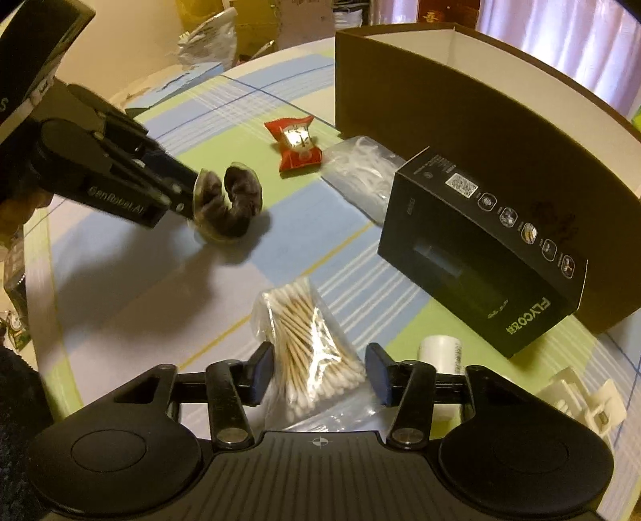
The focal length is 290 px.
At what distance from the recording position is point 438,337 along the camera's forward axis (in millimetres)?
156

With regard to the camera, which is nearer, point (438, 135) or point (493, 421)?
point (493, 421)

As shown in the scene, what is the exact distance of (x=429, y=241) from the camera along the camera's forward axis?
16.5cm

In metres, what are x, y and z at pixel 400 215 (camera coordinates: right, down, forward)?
(0.047, -0.036, 0.170)

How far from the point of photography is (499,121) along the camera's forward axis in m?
0.152

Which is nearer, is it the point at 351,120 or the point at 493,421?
the point at 493,421

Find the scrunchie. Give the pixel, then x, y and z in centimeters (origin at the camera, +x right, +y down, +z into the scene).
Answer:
(233,198), at (-6.2, -5.7, 20.4)

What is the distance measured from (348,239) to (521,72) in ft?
1.137

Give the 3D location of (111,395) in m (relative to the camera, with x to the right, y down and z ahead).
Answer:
(-0.057, 0.032, 0.063)

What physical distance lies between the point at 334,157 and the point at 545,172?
0.170 m

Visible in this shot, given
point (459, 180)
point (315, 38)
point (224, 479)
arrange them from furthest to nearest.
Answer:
1. point (315, 38)
2. point (459, 180)
3. point (224, 479)

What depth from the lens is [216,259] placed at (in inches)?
8.33

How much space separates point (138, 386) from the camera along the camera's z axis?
0.235ft

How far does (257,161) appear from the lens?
0.273 metres

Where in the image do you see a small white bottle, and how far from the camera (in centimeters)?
(438, 348), 15.2 centimeters

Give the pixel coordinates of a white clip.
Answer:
(580, 400)

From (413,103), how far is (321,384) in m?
0.210

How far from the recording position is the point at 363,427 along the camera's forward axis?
5.17 inches

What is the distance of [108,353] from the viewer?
0.172 meters

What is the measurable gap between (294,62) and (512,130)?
0.421 meters
